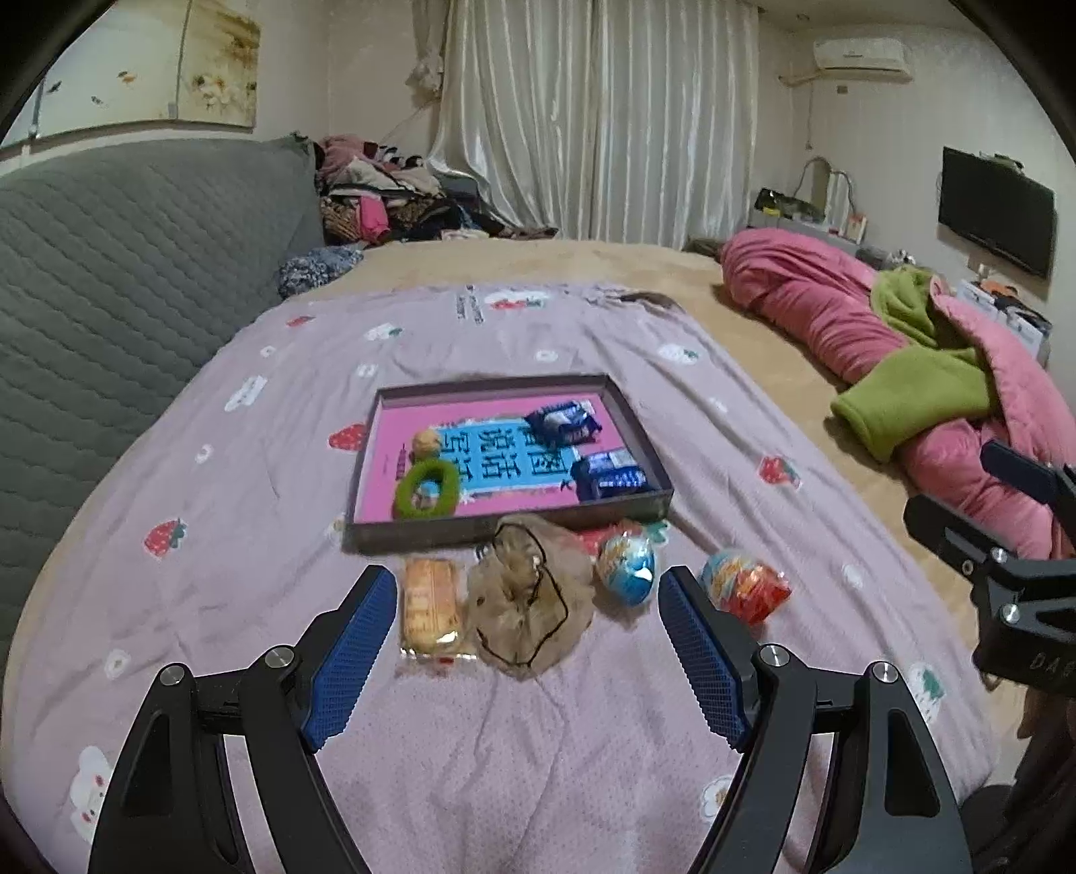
If the camera rolled a full turn around its lens axis, which side of the image would the lilac strawberry-print cover at [207, 557] be on, right or left?
Left.
If the grey quilted headboard at [222, 210] were pushed a little toward the right edge of the frame, would it get farther from the centre?
No.
Which side, right or left, should the arm veer to avoid clipping the grey quilted headboard at [222, 210]?
Right.
